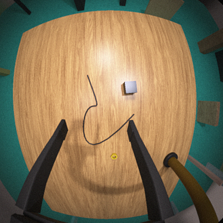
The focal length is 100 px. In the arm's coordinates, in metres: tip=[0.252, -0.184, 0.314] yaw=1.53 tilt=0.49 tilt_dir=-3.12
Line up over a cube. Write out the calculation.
Cube: at (130, 87)
Where the gripper would land: (103, 108)
Offset right in the picture: about 0.097 m
Offset up in the picture: about 0.081 m
Picture right, in the arm's axes = (cos(yaw), sin(yaw)) = (cos(1.53), sin(1.53)) = (0.041, 0.999)
Picture up, in the arm's axes = (-sin(yaw), cos(yaw)) = (-0.999, 0.041)
Move = offset right * picture right + offset up * picture up = 0.097 * (0.041, 0.999) + 0.081 * (-0.999, 0.041) = (-0.077, 0.100) m
Goal = tip + move = (0.252, -0.184) + (-0.077, 0.100) = (0.175, -0.084) m
Length of the move = sqrt((-0.077)^2 + 0.100^2) = 0.126 m
Lined up to begin with (within 0.02 m)? 0.126 >= 0.02, so no
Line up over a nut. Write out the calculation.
Nut: at (114, 154)
Where the gripper would land: (103, 108)
Offset right in the picture: about 0.047 m
Offset up in the picture: about -0.198 m
Picture right, in the arm's axes = (cos(yaw), sin(yaw)) = (cos(1.53), sin(1.53)) = (0.041, 0.999)
Picture up, in the arm's axes = (-sin(yaw), cos(yaw)) = (-0.999, 0.041)
Move = offset right * picture right + offset up * picture up = 0.047 * (0.041, 0.999) + (-0.198) * (-0.999, 0.041) = (0.200, 0.039) m
Goal = tip + move = (0.252, -0.184) + (0.200, 0.039) = (0.452, -0.145) m
Length of the move = sqrt(0.200^2 + 0.039^2) = 0.204 m
Lined up to begin with (within 0.02 m)? 0.204 >= 0.02, so no
